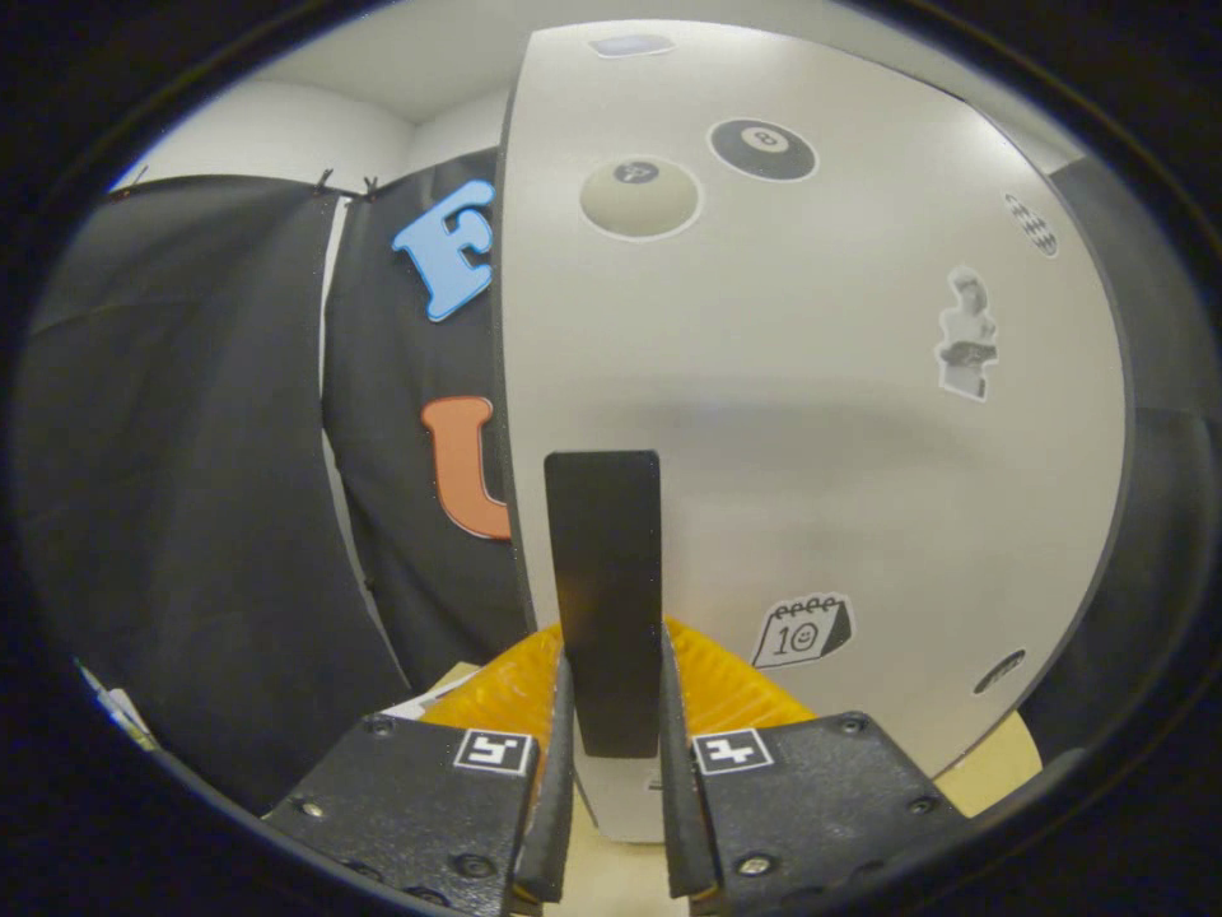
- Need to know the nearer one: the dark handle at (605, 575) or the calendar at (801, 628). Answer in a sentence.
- Of the dark handle at (605, 575) and the calendar at (801, 628), the lower depth value goes to the dark handle.
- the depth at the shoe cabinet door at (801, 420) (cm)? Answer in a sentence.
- The distance between the lens and the shoe cabinet door at (801, 420) is 13.4 cm.
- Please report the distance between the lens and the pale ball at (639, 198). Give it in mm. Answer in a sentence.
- Relative to the camera, the pale ball at (639, 198) sits at a depth of 125 mm.
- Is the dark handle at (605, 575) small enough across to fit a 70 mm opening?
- yes
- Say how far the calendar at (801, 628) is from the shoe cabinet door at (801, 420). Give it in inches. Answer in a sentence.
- The real-world distance between the calendar at (801, 628) and the shoe cabinet door at (801, 420) is approximately 3.8 in.
